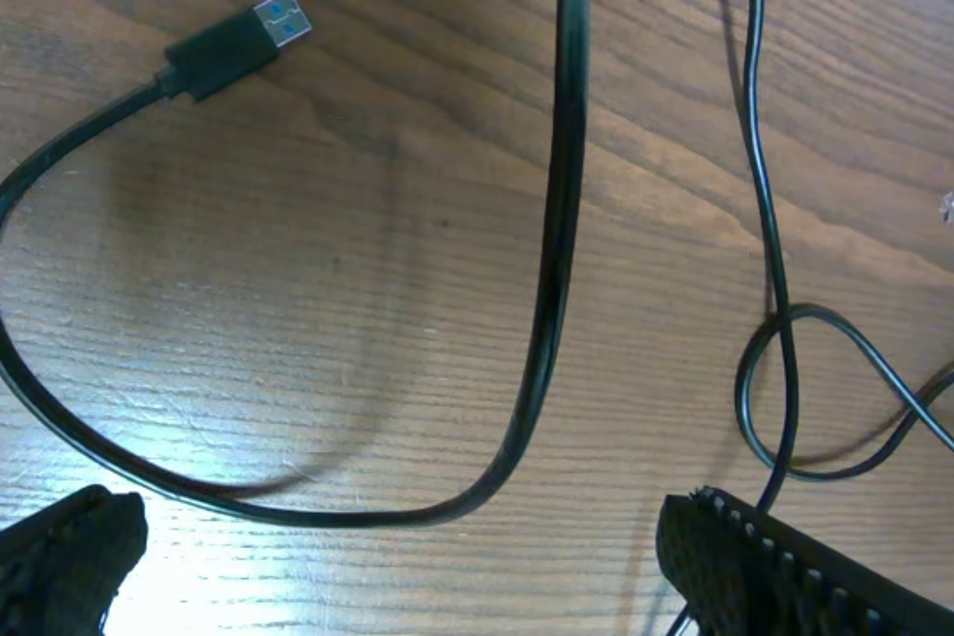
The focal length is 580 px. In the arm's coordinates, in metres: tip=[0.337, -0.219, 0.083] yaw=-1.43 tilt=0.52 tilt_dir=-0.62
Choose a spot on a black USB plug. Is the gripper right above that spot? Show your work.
Black USB plug: pixel (237, 45)
Spot straight below the gripper: (294, 400)
Error right in the image ≈ -0.017 m
Error up in the image ≈ 0.103 m
Image right, in the arm's axes = (cos(yaw), sin(yaw)) = (cos(-1.43), sin(-1.43)) = (0.140, -0.990)
Image up, in the arm's axes = (-sin(yaw), cos(yaw)) = (0.990, 0.140)
Move = error right · image right + error up · image up = -0.017 · (0.140, -0.990) + 0.103 · (0.990, 0.140) = (0.100, 0.031) m
Target = tip + move = (0.337, -0.219) + (0.100, 0.031) = (0.437, -0.188) m
Distance to move = √(0.100² + 0.031²) = 0.105 m
Lined up (within 0.02 m)? 0.105 ≥ 0.02, so no
